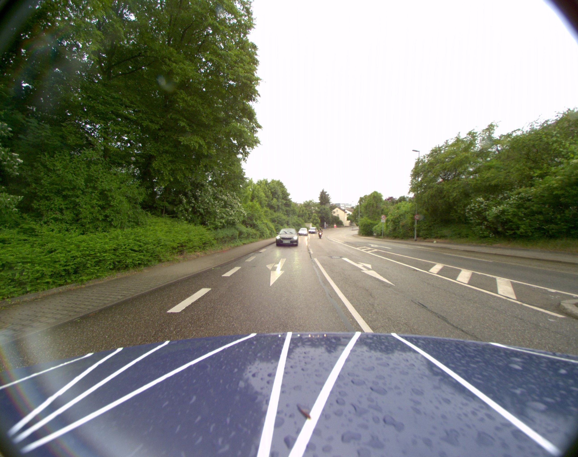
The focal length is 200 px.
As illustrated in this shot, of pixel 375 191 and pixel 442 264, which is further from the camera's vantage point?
pixel 375 191

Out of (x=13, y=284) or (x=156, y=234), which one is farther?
(x=156, y=234)

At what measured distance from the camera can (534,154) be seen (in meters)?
12.3

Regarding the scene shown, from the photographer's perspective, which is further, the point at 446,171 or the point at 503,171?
the point at 446,171

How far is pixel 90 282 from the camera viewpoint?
5.45 meters

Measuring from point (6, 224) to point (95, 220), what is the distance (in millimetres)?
1572

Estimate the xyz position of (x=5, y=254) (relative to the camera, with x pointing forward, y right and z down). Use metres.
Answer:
(4.26, -5.97, 0.50)

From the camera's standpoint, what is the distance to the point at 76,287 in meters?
5.18

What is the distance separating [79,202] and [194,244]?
4489 mm

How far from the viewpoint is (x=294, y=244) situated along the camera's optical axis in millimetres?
17299

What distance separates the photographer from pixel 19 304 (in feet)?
13.8

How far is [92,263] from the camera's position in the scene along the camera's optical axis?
18.0 feet

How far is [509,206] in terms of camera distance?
1289 cm

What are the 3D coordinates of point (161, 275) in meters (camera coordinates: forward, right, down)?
(7.31, -4.64, 1.60)

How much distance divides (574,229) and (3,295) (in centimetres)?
2177

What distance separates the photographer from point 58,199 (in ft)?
19.1

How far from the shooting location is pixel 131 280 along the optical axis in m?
6.39

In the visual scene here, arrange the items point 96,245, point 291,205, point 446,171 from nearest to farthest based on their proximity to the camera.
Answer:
point 96,245 → point 446,171 → point 291,205

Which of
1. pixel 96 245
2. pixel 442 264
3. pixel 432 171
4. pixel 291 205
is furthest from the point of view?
pixel 291 205

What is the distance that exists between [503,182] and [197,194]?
19.5m

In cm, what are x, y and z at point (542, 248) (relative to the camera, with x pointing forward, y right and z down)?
(1178, 1467, 102)

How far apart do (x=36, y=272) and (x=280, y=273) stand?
6161 mm

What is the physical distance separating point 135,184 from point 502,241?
2280 centimetres
